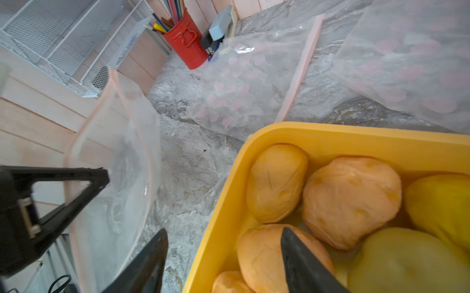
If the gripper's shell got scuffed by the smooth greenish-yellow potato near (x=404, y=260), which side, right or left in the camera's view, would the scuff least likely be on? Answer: Left
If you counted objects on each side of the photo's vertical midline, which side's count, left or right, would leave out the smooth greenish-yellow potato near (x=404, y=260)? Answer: Left
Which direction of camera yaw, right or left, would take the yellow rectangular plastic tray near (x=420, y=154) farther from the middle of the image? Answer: Left
